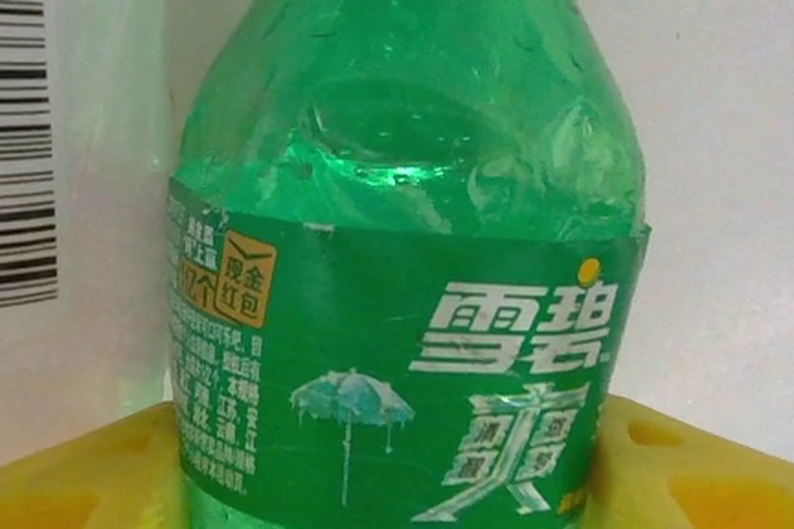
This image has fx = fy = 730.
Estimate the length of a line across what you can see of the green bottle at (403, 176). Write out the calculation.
Physical span ≈ 5.3 cm
Opposite edges: (175, 176), (644, 176)
Apparent span = 644 - 175 = 469 px
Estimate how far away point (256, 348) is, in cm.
7.4
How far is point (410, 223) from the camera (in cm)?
7.0
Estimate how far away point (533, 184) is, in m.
0.072
